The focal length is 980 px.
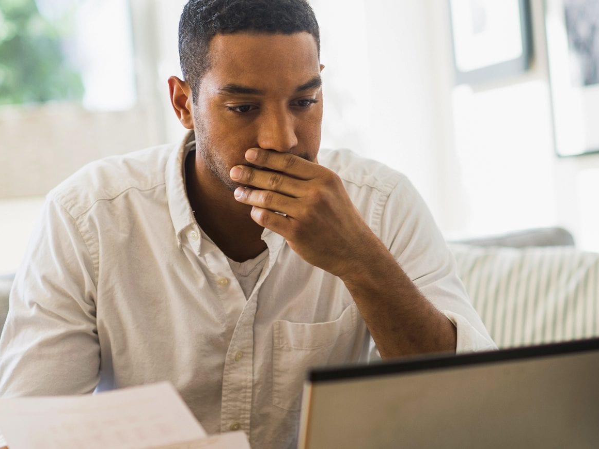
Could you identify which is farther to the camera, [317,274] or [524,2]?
[524,2]

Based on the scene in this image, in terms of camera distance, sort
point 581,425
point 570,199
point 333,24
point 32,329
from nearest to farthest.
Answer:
point 581,425, point 32,329, point 570,199, point 333,24

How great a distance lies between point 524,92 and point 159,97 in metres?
1.78

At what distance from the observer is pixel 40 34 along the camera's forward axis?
12.8 feet

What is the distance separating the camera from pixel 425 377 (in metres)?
0.80

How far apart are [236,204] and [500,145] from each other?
1.65m

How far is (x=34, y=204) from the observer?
147 inches

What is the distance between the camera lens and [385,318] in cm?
126

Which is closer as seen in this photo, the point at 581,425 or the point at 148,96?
the point at 581,425

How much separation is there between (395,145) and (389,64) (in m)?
0.28

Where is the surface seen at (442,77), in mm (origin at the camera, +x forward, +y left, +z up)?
(3300, -482, 498)

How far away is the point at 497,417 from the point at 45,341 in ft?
2.27

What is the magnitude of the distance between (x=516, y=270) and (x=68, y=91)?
2.39 metres

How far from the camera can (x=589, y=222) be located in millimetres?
2544

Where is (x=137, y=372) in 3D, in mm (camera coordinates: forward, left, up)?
(1414, 230, -211)

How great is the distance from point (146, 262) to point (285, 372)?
0.84 feet

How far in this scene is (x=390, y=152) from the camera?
3.35 m

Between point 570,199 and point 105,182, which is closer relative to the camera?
point 105,182

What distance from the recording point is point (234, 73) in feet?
4.26

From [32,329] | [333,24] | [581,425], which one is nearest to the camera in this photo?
[581,425]

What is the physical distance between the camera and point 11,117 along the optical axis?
3.74 metres

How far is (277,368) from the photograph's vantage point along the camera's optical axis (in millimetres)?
1413

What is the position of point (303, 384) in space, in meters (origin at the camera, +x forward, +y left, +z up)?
(1.42, -0.01, -0.23)
